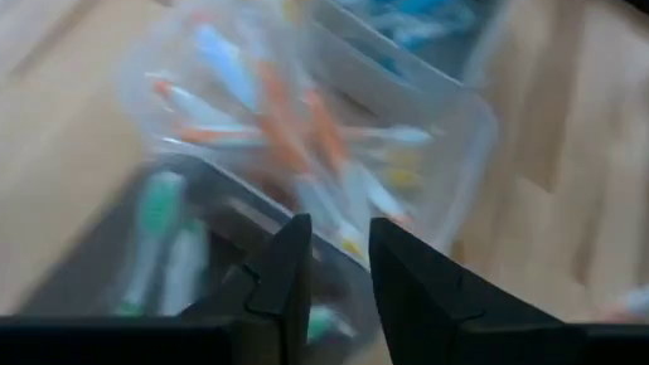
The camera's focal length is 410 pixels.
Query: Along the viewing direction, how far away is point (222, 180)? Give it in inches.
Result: 8.2
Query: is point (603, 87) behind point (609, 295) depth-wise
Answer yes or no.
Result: yes
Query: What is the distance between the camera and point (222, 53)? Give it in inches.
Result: 9.0
